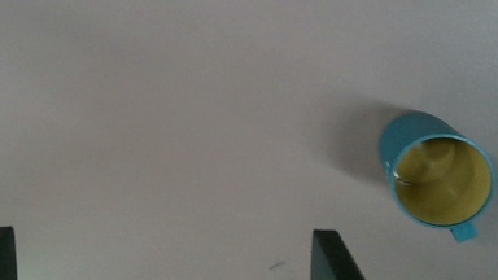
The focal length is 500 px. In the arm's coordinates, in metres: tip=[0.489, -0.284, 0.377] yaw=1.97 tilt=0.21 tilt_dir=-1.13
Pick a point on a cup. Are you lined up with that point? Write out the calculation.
Cup: pixel (442, 178)
Where the gripper would land: (259, 90)
Gap right in the image ≈ 0.181 m
Gap up in the image ≈ -0.082 m
Image right, in the arm's axes = (cos(yaw), sin(yaw)) = (cos(1.97), sin(1.97)) = (-0.389, 0.921)
Image up, in the arm's axes = (-sin(yaw), cos(yaw)) = (-0.921, -0.389)
Move = gap right * image right + gap up * image up = 0.181 * (-0.389, 0.921) + (-0.082) * (-0.921, -0.389) = (0.005, 0.199) m
Target = tip + move = (0.489, -0.284) + (0.005, 0.199) = (0.494, -0.085) m
Distance to move = sqrt(0.005^2 + 0.199^2) = 0.199 m
Lined up (within 0.02 m)? 0.199 >= 0.02, so no
